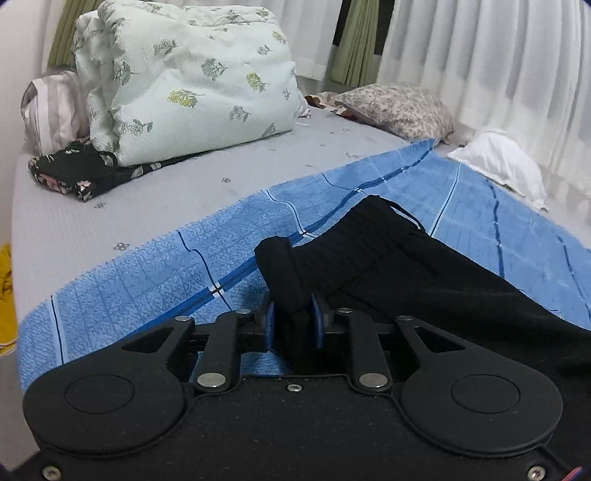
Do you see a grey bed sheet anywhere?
Yes.
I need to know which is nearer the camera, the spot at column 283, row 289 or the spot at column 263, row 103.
The spot at column 283, row 289.
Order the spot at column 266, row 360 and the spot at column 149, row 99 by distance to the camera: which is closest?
The spot at column 266, row 360.
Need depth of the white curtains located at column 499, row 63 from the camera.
0.986 m.
